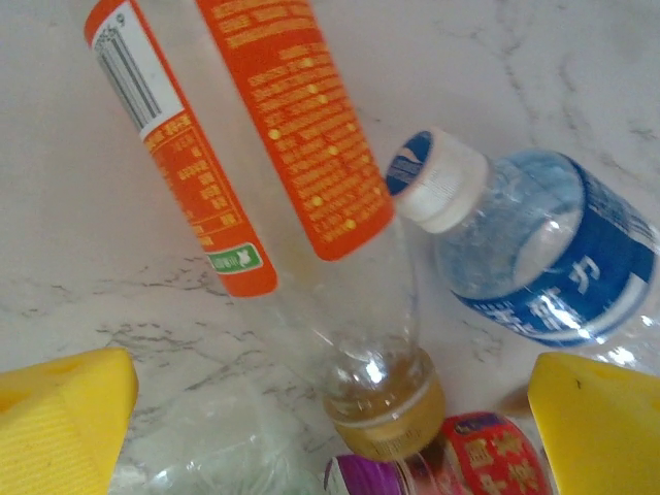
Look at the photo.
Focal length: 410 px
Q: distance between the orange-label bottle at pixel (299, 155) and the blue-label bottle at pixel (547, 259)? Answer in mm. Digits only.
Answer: 83
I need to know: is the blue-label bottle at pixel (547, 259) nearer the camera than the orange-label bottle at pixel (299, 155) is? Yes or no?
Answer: No
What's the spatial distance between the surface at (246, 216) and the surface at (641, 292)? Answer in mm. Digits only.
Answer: 131
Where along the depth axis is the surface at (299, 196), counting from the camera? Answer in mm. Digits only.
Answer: 95
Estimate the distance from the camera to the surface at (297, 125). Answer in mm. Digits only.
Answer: 93
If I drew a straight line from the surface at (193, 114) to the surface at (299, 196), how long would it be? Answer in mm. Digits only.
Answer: 30
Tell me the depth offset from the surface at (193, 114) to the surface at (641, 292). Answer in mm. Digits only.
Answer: 44
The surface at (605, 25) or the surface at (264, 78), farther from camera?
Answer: surface at (605, 25)
